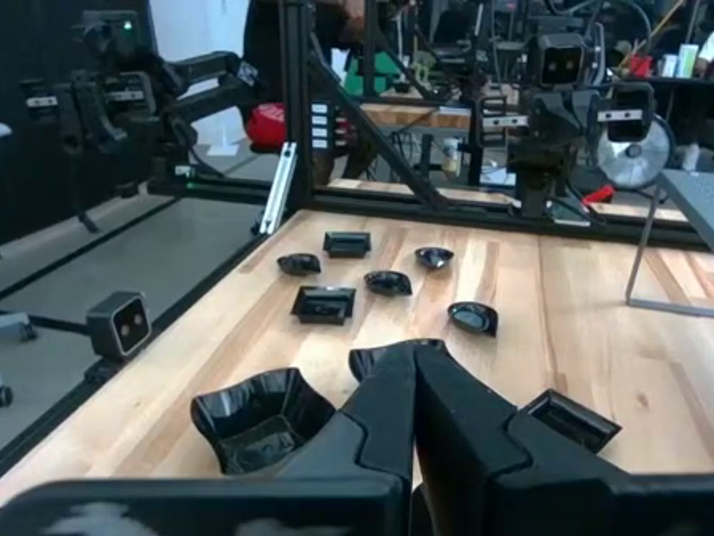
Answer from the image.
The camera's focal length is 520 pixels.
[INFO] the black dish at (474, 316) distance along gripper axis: 0.392 m
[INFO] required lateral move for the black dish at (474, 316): right
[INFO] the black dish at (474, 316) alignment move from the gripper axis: right: 0.092 m, down: 0.160 m
